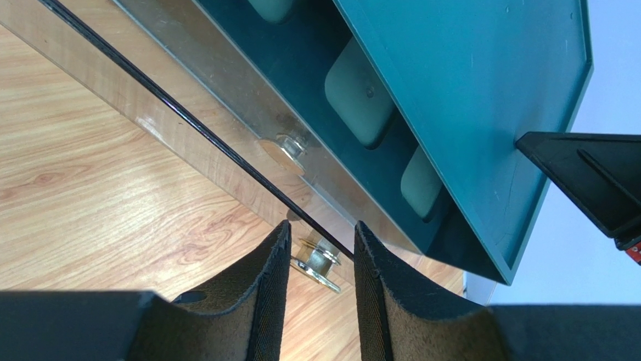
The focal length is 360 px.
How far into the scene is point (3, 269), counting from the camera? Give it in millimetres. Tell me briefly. Close to 194mm.
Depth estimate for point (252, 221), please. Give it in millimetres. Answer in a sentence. I'd say 298mm.
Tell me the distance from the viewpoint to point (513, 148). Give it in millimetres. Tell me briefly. Roughly 244mm from the viewpoint.
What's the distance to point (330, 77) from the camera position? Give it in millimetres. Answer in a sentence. It's about 217mm away.
